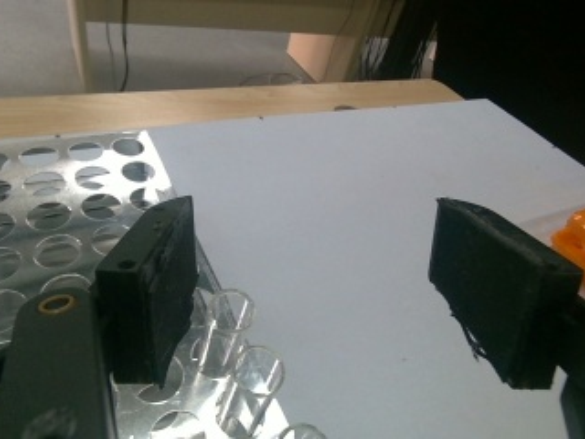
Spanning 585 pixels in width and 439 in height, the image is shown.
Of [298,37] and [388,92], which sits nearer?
[388,92]

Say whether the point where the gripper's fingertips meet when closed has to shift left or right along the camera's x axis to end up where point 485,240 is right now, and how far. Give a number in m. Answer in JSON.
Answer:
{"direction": "right", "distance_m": 0.037}

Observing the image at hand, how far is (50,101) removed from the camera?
1.304 ft

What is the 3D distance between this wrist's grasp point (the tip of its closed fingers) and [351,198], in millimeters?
263

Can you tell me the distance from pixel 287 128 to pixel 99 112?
198 millimetres

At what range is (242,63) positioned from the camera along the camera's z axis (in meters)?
2.100

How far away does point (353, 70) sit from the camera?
1.835 meters

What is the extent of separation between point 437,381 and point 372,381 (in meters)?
0.046

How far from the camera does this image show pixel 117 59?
4.986 ft

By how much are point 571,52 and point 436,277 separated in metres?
1.199

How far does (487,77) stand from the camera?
1.266 metres

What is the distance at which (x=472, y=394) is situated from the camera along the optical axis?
0.836 feet

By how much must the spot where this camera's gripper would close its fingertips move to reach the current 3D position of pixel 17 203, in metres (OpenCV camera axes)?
(-0.137, -0.009, 0.071)

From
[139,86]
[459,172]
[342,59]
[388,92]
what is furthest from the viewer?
[342,59]

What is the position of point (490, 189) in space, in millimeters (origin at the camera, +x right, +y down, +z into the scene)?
(215, -33, 440)

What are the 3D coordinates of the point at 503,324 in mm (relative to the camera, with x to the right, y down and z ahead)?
(42, 21, 81)

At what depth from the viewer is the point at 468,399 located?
25.2cm

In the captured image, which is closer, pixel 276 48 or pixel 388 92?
pixel 388 92

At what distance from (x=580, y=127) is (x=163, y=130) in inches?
41.73

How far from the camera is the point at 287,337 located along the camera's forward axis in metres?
0.251

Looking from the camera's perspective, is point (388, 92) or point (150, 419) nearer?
point (150, 419)

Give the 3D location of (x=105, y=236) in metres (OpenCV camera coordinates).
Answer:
(-0.088, 0.008, 0.181)

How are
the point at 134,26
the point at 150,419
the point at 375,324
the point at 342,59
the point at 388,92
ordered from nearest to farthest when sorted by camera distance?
the point at 150,419
the point at 375,324
the point at 388,92
the point at 342,59
the point at 134,26

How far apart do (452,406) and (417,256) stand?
12.2cm

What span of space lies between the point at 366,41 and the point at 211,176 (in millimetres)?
1615

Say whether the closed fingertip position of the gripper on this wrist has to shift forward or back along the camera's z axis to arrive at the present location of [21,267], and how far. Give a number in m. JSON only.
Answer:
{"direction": "forward", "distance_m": 0.049}

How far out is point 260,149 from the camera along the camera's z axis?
390 mm
